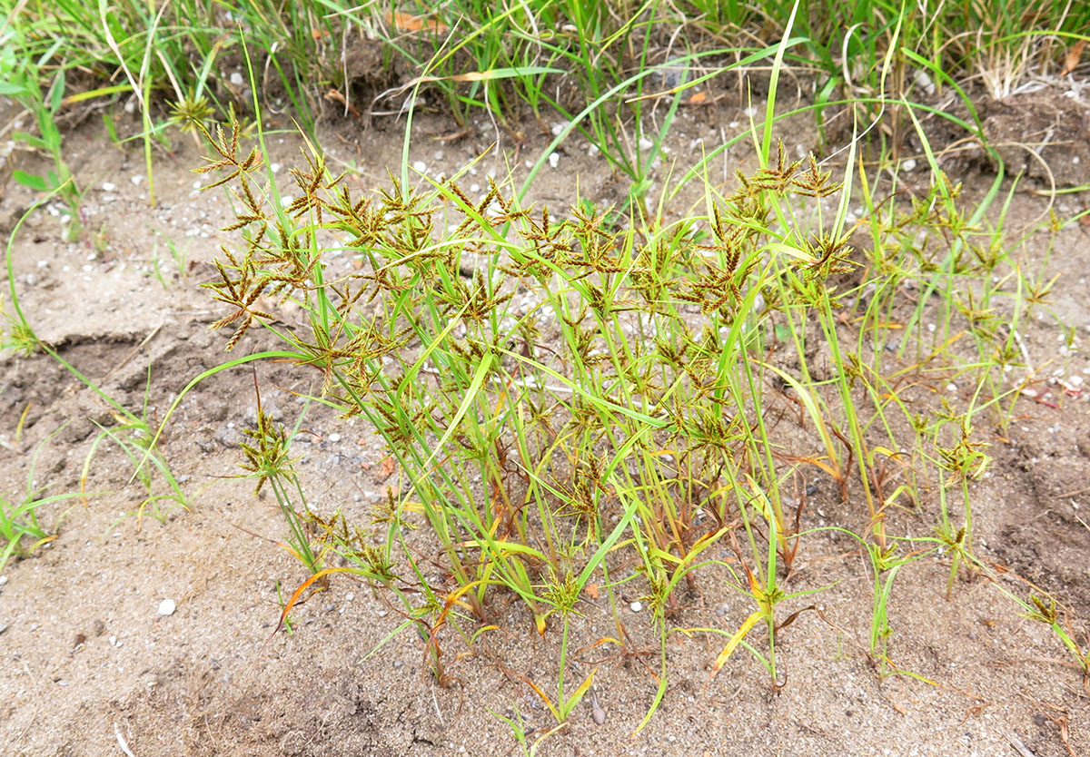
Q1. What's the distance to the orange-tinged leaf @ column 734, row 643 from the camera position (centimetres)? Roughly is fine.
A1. About 43 cm.

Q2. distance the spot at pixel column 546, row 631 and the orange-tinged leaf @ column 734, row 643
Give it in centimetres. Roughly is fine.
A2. roughly 12 cm

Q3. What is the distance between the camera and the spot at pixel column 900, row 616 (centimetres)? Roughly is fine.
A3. About 51 cm from the camera.

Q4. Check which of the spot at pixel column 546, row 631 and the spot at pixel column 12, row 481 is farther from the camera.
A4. The more distant is the spot at pixel column 12, row 481.

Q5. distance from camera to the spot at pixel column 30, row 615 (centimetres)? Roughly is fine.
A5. About 54 cm from the camera.

